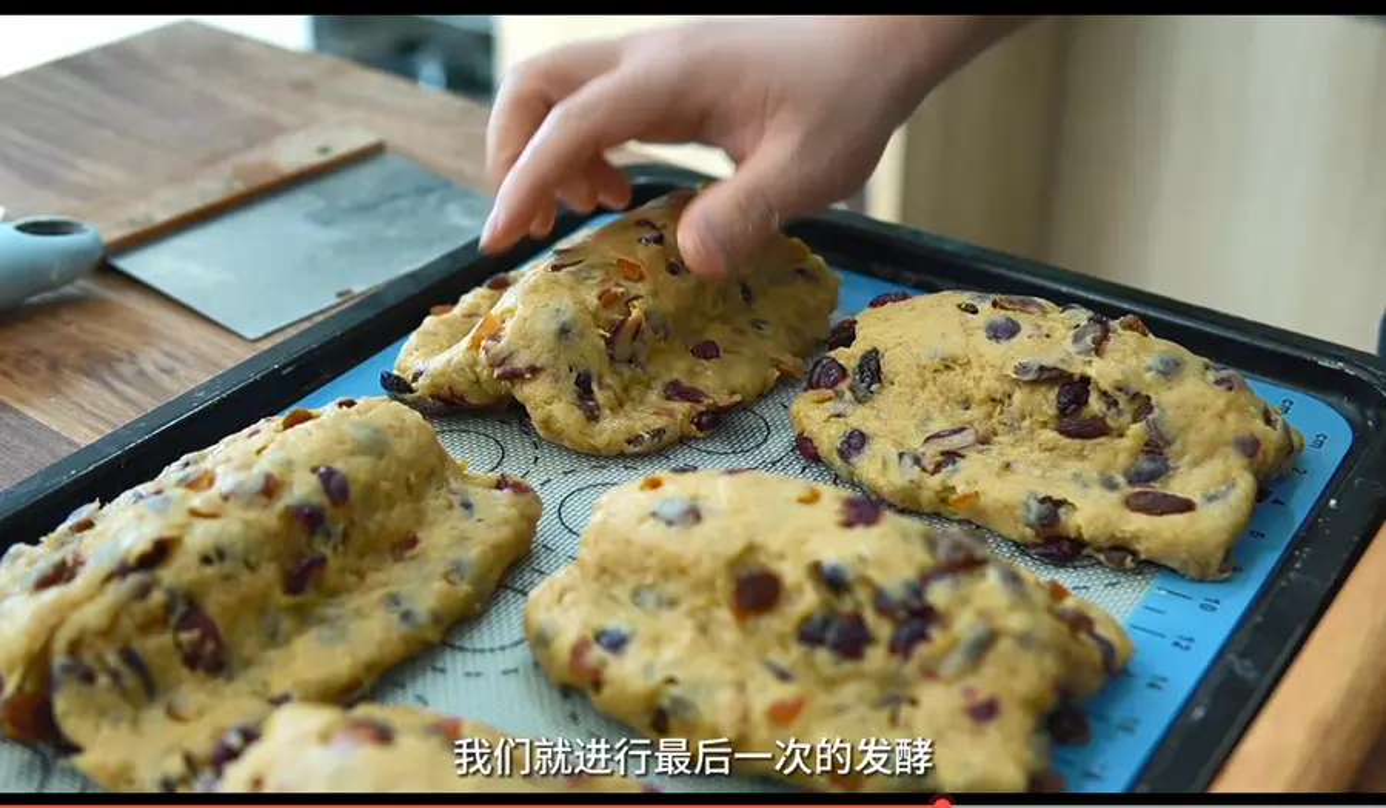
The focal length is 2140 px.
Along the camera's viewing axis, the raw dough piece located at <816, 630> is 54.3 cm out.
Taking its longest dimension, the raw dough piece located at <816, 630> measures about 14.5 cm.
